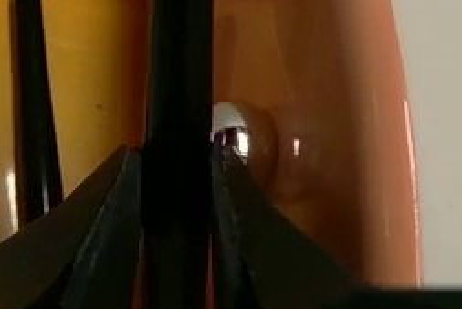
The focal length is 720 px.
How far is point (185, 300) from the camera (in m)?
0.13
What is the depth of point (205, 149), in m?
0.13
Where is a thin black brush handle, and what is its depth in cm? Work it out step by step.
Position in the image: (174, 181)
Endpoints: (148, 100), (210, 101)
Size in the image = √((210 − 148)² + (101 − 100)²) = 62 px
True size ≈ 1.1 cm
Depth = focal length × true size / size in the image = 720 × 1.1 / 62 = 12.8 cm
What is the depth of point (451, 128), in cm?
12.8
